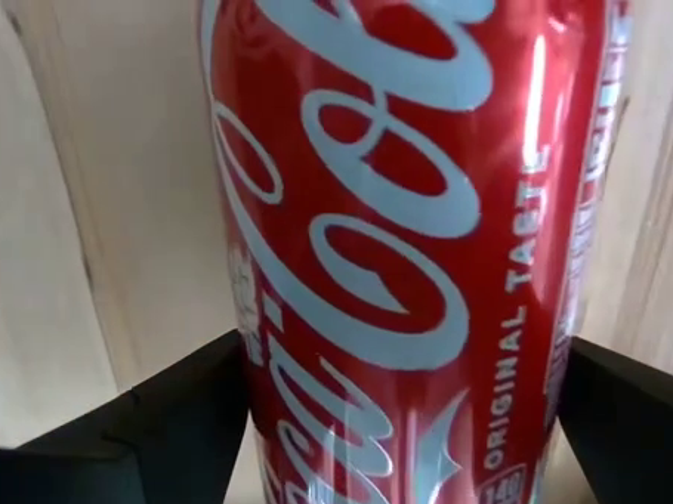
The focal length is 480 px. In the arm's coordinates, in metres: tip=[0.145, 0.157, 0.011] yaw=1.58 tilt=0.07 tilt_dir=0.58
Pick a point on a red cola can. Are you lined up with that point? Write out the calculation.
Red cola can: pixel (408, 252)
Where the gripper would land: (412, 346)
Error right in the image ≈ -0.006 m
Error up in the image ≈ 0.037 m
Image right, in the arm's axes = (cos(yaw), sin(yaw)) = (cos(1.58), sin(1.58)) = (-0.009, 1.000)
Image up, in the arm's axes = (-sin(yaw), cos(yaw)) = (-1.000, -0.009)
Move = error right · image right + error up · image up = -0.006 · (-0.009, 1.000) + 0.037 · (-1.000, -0.009) = (-0.037, -0.006) m
New position = tip + move = (0.145, 0.157) + (-0.037, -0.006) = (0.108, 0.151) m
Length of the move = √((-0.037)² + (-0.006)²) = 0.037 m
Lined up (within 0.02 m)? 0.037 ≥ 0.02, so no
